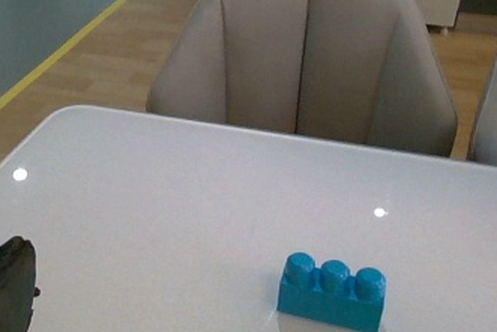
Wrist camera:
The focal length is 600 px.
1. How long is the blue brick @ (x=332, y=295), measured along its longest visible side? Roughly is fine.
about 9 cm
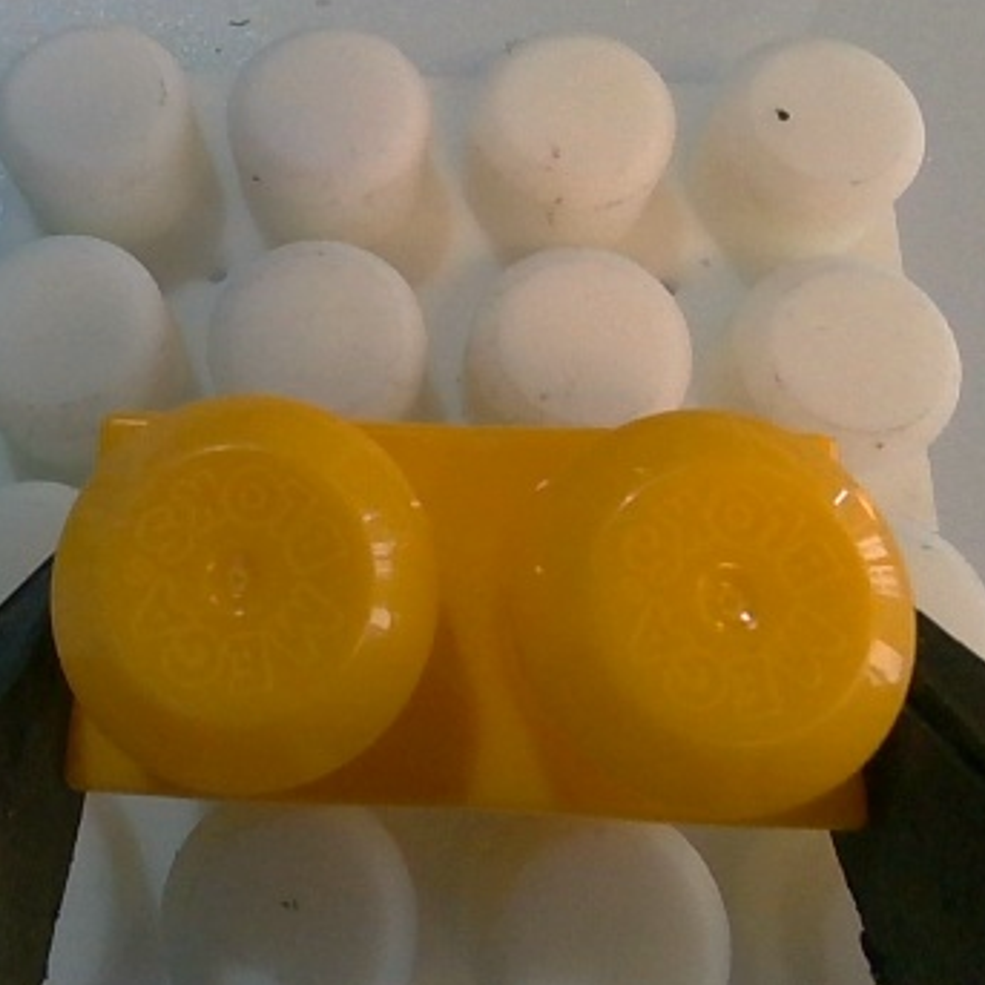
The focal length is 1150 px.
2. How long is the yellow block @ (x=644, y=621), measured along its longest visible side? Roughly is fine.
about 6 cm
